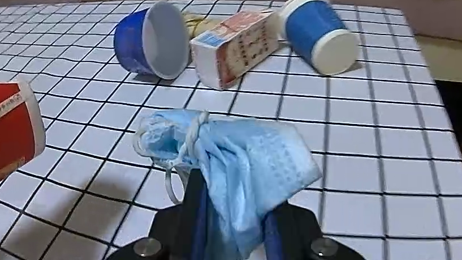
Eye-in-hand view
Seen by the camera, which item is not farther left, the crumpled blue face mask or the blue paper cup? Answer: The blue paper cup.
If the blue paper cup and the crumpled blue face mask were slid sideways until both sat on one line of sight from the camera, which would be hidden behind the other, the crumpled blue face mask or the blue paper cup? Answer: The blue paper cup.
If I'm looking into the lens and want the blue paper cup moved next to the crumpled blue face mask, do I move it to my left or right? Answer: Right.
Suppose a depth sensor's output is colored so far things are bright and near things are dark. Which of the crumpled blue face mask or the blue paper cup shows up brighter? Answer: The blue paper cup.
